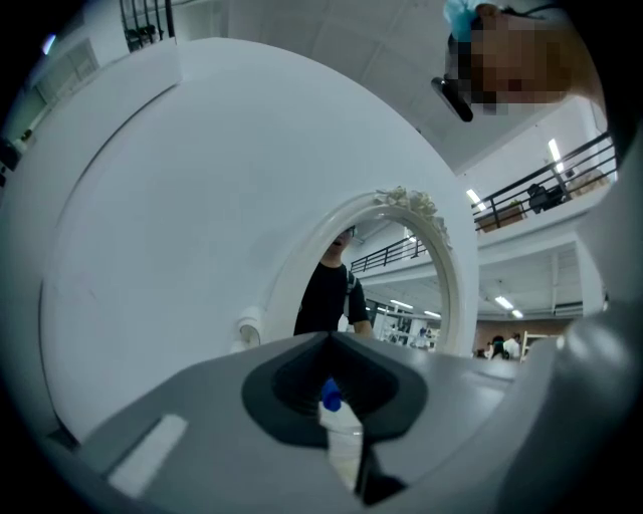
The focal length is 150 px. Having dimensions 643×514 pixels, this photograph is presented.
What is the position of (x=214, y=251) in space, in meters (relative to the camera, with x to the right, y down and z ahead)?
(-0.189, -0.008, 0.224)

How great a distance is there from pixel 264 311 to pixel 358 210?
0.269m

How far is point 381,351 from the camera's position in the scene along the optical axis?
0.232 feet

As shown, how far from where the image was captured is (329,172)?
0.331 metres

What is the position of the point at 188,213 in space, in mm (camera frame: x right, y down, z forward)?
(-255, -80, 219)

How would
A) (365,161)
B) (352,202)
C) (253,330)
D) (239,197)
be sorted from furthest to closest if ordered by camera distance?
(365,161) → (352,202) → (239,197) → (253,330)

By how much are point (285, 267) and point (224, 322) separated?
0.455 feet

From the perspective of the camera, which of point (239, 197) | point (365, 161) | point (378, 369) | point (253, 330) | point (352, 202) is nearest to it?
point (378, 369)

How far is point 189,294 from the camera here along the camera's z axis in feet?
0.642

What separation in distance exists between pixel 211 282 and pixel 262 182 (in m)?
0.211

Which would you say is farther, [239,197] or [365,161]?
[365,161]

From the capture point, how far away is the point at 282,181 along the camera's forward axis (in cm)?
28.8

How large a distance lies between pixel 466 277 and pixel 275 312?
0.668m

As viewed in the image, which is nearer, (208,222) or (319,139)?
(208,222)

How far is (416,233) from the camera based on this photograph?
42.5cm

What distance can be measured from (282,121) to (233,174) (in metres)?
0.244

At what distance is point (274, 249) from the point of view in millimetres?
259

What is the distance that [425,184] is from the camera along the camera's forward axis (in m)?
0.487

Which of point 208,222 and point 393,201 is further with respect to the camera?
point 393,201

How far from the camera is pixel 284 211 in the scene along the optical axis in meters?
0.277

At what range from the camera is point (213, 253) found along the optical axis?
0.731ft

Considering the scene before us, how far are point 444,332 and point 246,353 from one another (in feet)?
1.772

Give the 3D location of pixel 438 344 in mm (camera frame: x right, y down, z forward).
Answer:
(350, 276, 366)

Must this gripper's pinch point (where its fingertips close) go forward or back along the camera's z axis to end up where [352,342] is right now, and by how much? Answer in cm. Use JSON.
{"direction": "back", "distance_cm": 2.2}

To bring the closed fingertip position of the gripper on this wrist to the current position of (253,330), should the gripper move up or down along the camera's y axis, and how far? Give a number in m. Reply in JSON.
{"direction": "down", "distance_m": 0.063}

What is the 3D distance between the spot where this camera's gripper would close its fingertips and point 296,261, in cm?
16.4

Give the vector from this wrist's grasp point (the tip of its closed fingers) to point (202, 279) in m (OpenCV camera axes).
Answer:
(-0.212, -0.015, 0.099)
